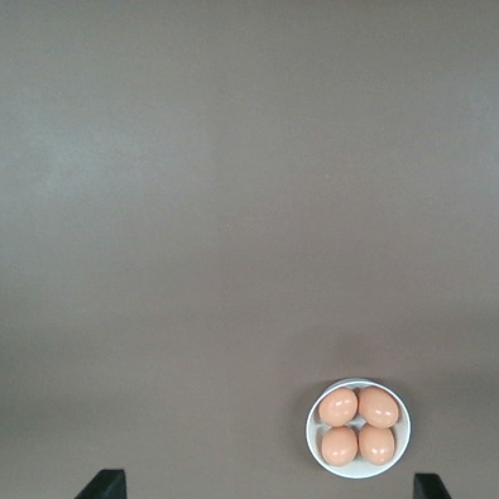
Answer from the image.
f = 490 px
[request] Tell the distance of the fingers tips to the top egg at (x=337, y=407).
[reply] 39.0 cm.
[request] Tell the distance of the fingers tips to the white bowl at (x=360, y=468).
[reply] 42.5 cm.
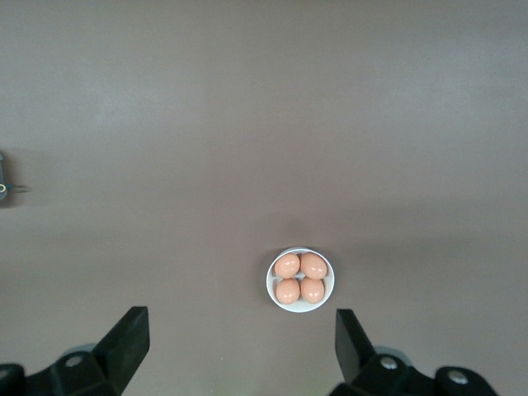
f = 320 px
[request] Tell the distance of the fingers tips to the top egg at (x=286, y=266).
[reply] 39.0 cm.
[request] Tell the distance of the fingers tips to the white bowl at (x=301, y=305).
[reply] 42.5 cm.
